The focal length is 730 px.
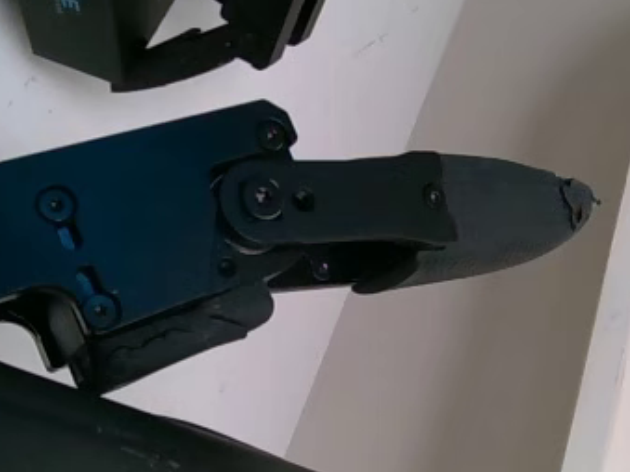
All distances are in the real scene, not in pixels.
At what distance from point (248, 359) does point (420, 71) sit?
46.9cm

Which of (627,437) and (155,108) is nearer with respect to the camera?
(155,108)

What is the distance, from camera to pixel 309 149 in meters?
0.646

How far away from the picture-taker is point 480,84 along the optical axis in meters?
0.980

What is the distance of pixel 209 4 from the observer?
0.440 metres

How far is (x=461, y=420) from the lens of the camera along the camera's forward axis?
2.526 ft

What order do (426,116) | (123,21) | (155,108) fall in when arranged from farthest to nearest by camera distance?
1. (426,116)
2. (155,108)
3. (123,21)

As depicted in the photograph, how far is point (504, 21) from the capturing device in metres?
1.014

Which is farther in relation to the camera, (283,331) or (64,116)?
(283,331)

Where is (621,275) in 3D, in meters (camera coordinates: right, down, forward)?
(0.288, 0.038, 0.684)

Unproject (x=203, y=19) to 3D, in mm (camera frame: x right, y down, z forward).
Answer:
(-65, -126, 440)

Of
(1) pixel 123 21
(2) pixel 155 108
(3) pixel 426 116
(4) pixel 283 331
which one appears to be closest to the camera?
(1) pixel 123 21

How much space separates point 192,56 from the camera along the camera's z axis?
0.328m

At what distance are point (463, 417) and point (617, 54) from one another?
0.511 meters

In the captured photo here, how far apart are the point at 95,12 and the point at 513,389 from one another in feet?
2.046

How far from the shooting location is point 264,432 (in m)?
0.724

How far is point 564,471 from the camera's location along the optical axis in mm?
596

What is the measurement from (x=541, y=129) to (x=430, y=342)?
0.315m

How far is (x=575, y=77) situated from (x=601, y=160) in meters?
0.129

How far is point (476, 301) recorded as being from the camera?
0.834 metres

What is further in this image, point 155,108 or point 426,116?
point 426,116

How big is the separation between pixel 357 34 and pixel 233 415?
366 millimetres

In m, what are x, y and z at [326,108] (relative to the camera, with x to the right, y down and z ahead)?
(0.010, -0.112, 0.662)
